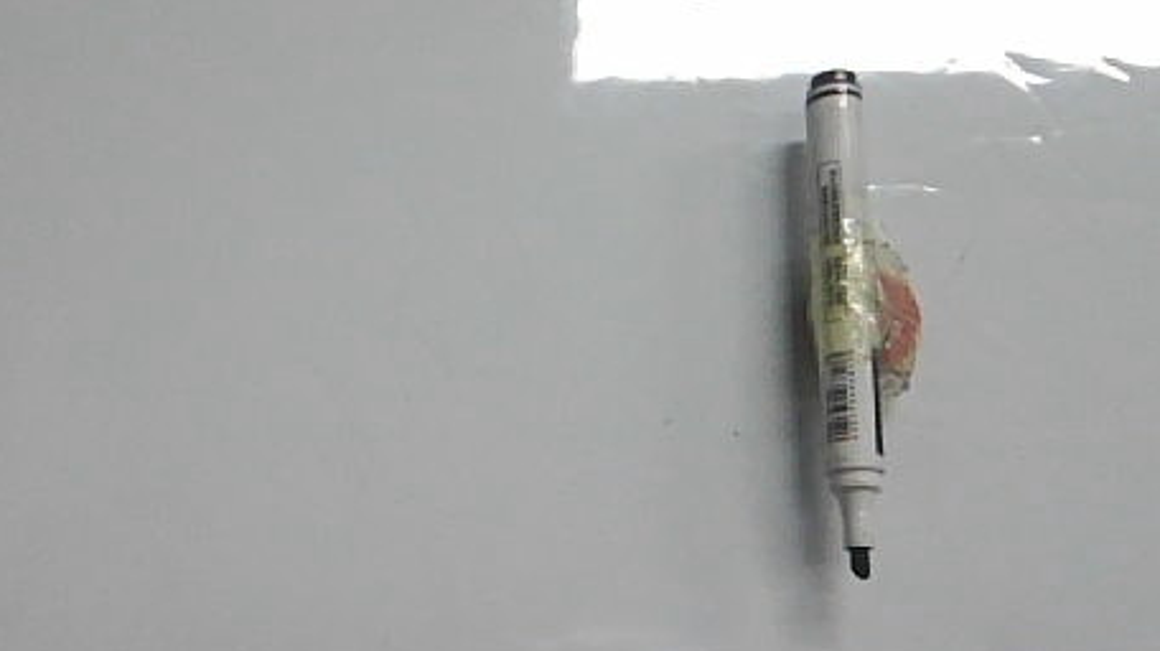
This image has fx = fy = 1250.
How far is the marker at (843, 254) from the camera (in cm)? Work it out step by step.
Real span ≈ 13.5 cm
Opposite edges: (838, 71), (853, 570)
Span in pixels = sqrt((853 - 838)^2 + (570 - 71)^2) = 499 px
Distance from the camera = focal length * real span / span in pixels = 1250 * 13.5 / 499 = 33.8 cm
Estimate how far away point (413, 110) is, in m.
0.362
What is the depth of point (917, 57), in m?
0.368
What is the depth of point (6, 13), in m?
0.368
